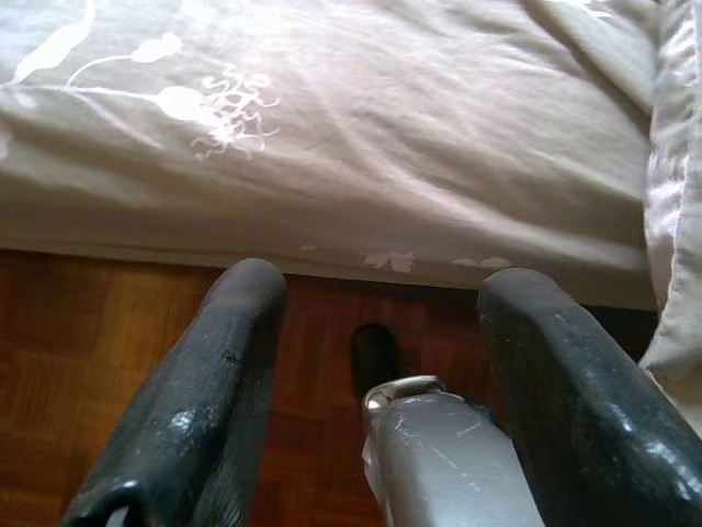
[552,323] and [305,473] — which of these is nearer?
[552,323]

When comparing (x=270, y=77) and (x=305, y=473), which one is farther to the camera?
(x=305, y=473)

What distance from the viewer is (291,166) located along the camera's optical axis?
27.2 centimetres

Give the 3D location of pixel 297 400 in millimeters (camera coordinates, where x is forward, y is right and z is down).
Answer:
(696, -83, 216)

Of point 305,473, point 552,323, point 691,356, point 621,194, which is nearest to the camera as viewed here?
point 552,323

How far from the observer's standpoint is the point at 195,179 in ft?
0.925

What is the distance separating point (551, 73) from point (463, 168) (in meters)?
0.077

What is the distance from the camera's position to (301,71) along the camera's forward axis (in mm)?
271

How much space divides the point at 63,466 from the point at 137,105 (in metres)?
0.672

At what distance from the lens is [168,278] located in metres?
0.720

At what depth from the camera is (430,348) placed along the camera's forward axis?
696 millimetres

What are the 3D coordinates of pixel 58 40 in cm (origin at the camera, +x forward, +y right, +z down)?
(28.3, -18.7, -14.4)

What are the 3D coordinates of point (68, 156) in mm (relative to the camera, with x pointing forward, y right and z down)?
(288, -184, -70)

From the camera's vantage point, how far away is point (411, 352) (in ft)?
2.285

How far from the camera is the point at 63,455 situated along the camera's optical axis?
0.695 meters

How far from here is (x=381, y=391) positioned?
0.465 m

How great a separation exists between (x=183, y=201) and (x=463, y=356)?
529mm

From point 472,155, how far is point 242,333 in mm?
228

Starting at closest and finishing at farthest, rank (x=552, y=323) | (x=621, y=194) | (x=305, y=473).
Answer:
(x=552, y=323)
(x=621, y=194)
(x=305, y=473)

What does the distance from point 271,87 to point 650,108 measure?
8.74 inches

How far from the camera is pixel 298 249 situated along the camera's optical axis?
1.101 ft

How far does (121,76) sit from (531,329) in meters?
0.297

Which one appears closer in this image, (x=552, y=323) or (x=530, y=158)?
(x=552, y=323)
